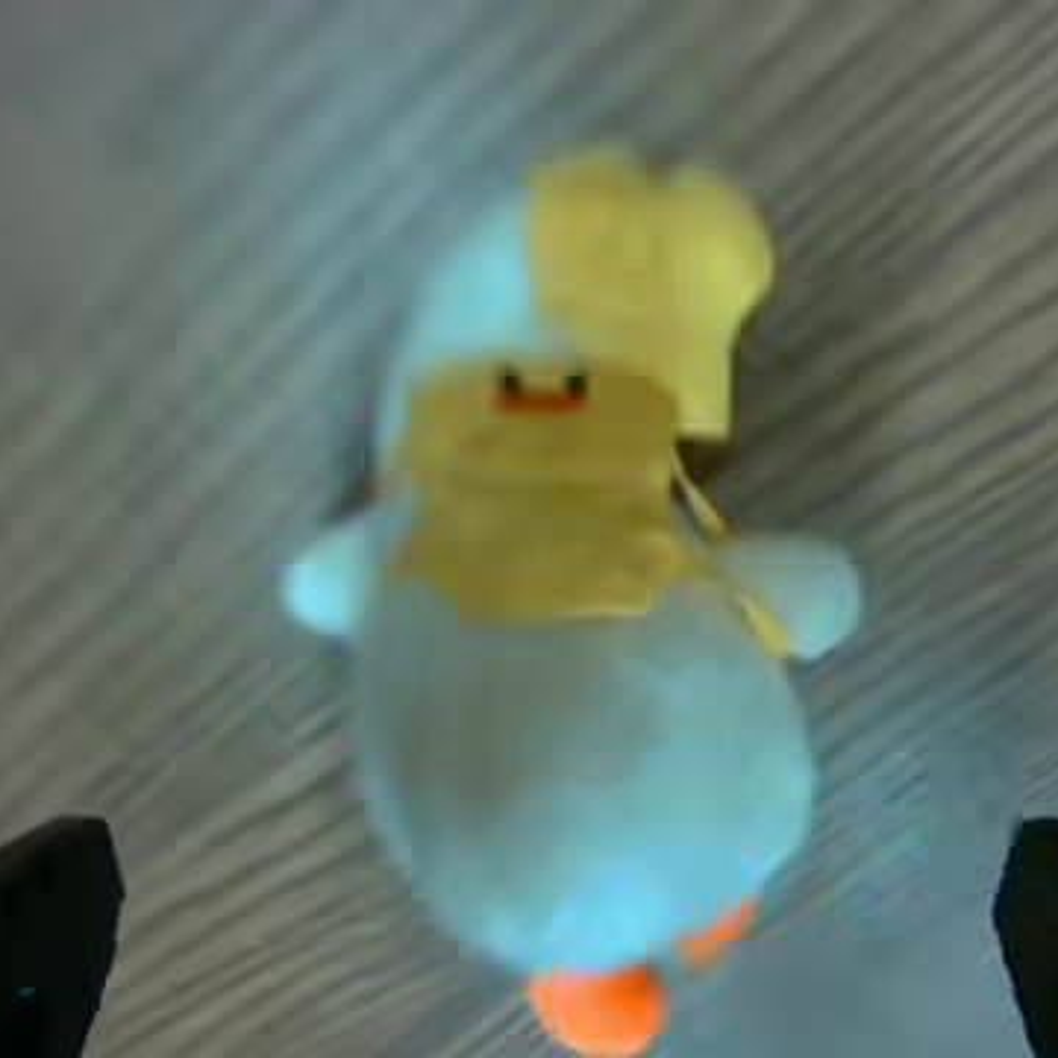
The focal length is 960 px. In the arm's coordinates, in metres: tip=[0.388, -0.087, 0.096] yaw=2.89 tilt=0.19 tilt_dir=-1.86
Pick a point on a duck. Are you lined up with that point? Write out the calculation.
Duck: pixel (568, 630)
Going straight down, the gripper lands at: (542, 717)
Offset right in the picture: about 0.004 m
Offset up in the picture: about 0.010 m
Picture right, in the arm's axes = (cos(yaw), sin(yaw)) = (cos(2.89), sin(2.89)) = (-0.969, 0.249)
Picture up, in the arm's axes = (-sin(yaw), cos(yaw)) = (-0.249, -0.969)
Move = offset right * picture right + offset up * picture up = 0.004 * (-0.969, 0.249) + 0.010 * (-0.249, -0.969) = (-0.006, -0.009) m
New position = tip + move = (0.388, -0.087) + (-0.006, -0.009) = (0.382, -0.096) m
Length of the move = sqrt((-0.006)^2 + (-0.009)^2) = 0.011 m
Lined up (within 0.02 m)? 0.011 < 0.02, so yes
